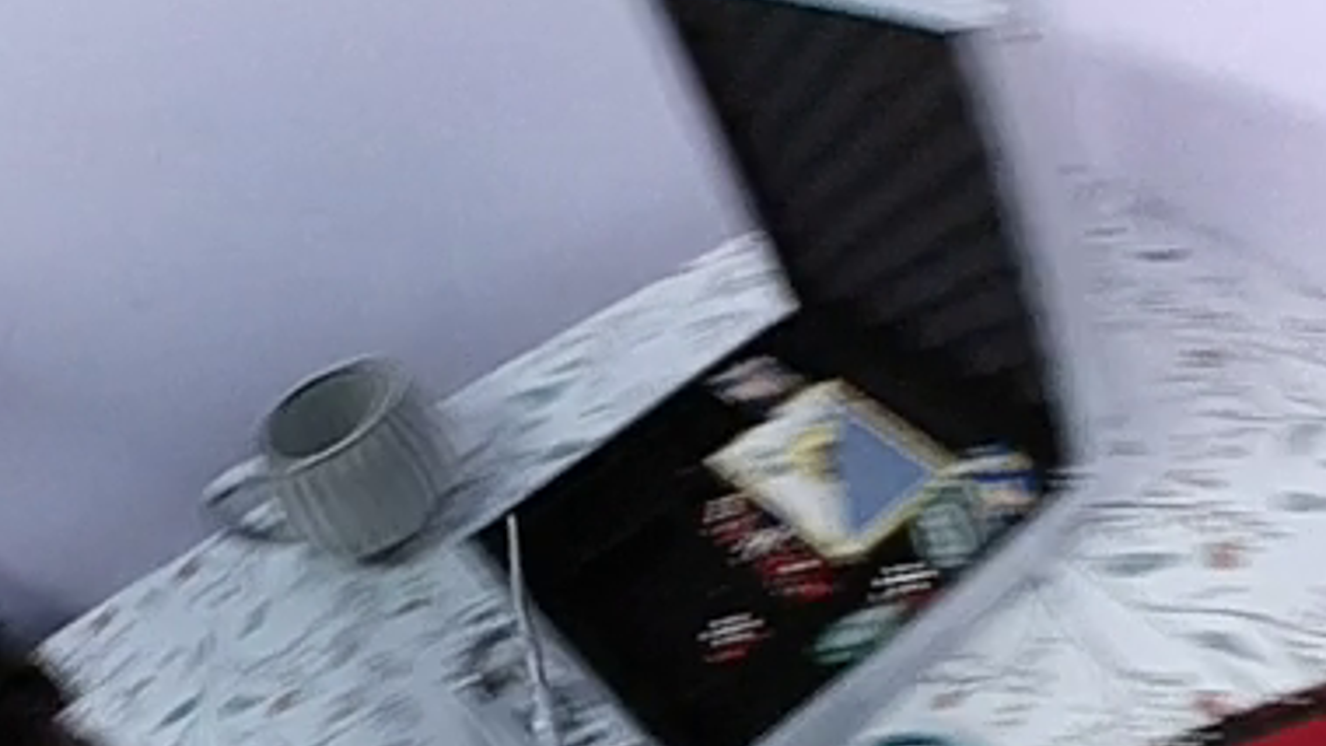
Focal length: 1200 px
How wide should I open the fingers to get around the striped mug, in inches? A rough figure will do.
The span of the striped mug from edge to edge is 4 in.
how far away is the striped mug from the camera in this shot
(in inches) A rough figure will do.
From the viewpoint of this photo, the striped mug is 23 in away.
